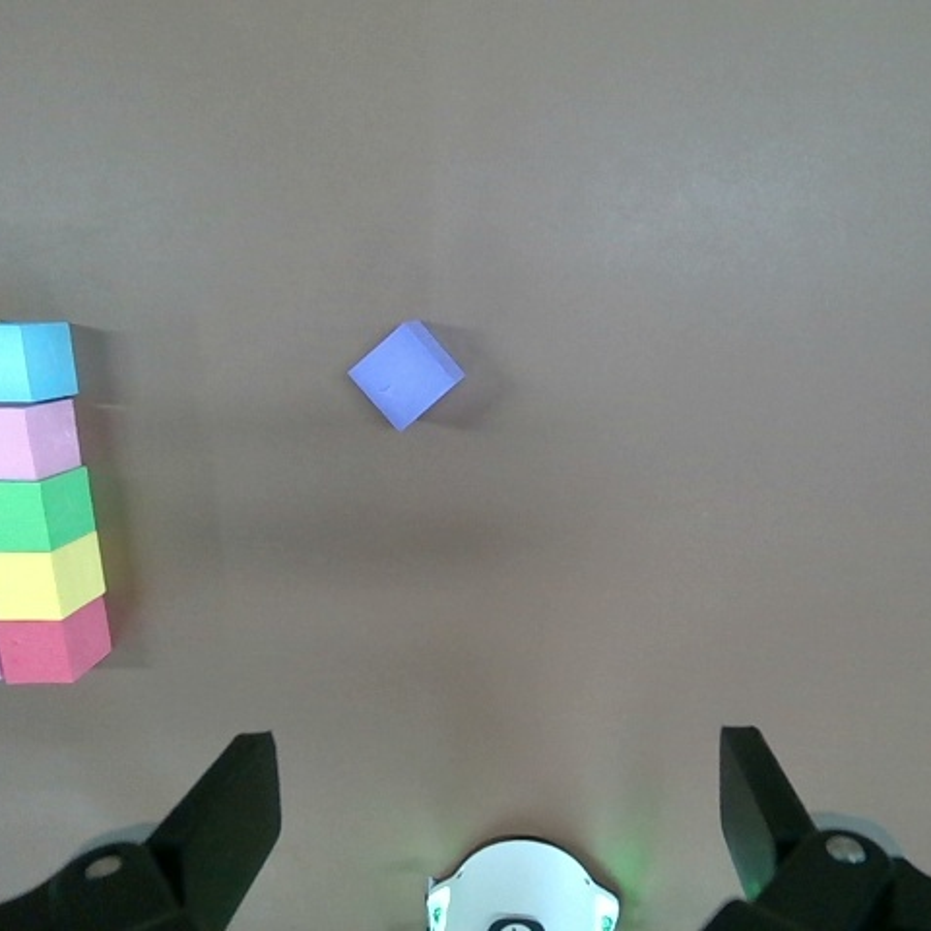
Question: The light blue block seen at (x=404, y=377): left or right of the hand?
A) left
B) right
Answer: A

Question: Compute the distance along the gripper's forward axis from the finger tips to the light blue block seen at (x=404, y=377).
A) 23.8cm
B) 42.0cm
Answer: B

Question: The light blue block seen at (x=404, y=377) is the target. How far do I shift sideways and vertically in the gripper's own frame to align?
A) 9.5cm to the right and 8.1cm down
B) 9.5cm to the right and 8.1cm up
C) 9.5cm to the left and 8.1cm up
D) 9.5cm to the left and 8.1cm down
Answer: C

